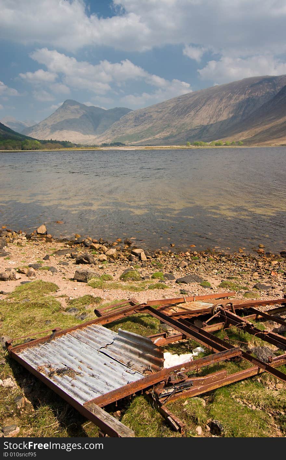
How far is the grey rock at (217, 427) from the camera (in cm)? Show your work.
Opposite edges: (216, 420), (216, 435)
True size ~ 28.4 cm
Size in pixels = 435 - 420 = 15 px
Focal length ~ 310 px
Depth = focal length * true size / size in pixels = 310 * 28.4 / 15 = 586.9 cm
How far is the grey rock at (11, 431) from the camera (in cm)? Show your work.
Opposite edges: (1, 430), (19, 430)
True size ~ 34.3 cm
Size in pixels = 19 - 1 = 18 px
Depth = focal length * true size / size in pixels = 310 * 34.3 / 18 = 590.7 cm
